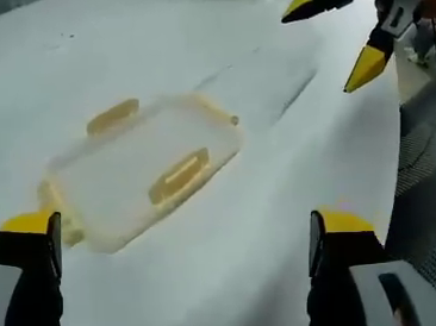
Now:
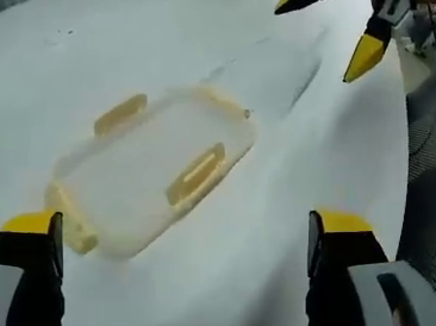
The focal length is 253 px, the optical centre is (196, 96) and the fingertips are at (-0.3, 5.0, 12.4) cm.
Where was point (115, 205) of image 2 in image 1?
[102, 203]
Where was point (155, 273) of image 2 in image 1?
[143, 269]
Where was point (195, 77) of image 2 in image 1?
[190, 84]
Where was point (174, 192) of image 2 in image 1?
[156, 192]
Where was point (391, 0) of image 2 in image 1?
[395, 13]
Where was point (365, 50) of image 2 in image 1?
[366, 61]
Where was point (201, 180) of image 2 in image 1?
[184, 182]
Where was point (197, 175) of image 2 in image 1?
[179, 177]
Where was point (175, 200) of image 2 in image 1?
[158, 200]
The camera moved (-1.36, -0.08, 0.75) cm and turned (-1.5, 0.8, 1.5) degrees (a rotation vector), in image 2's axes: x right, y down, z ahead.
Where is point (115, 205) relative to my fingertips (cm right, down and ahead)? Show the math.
Match in image 1: (102, 203)
Lens distortion: too large to triangulate
Estimated depth ≈ 17.8 cm
Right of the camera ≈ -6.4 cm
Down from the camera ≈ 8.6 cm
Offset = (right, down, depth) - fingertips = (-6.4, 8.6, 17.8) - (-0.3, 5.0, 12.4) = (-6.1, 3.6, 5.4) cm
Would the fingertips close on that exact spot? no
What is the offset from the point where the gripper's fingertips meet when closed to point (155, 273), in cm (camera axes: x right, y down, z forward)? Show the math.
Match in image 1: (143, 269)
Lens distortion: too large to triangulate
Estimated depth ≈ 13.7 cm
Right of the camera ≈ -2.7 cm
Down from the camera ≈ 11.8 cm
Offset = (right, down, depth) - fingertips = (-2.7, 11.8, 13.7) - (-0.3, 5.0, 12.4) = (-2.4, 6.8, 1.3) cm
Would the fingertips close on that exact spot? no
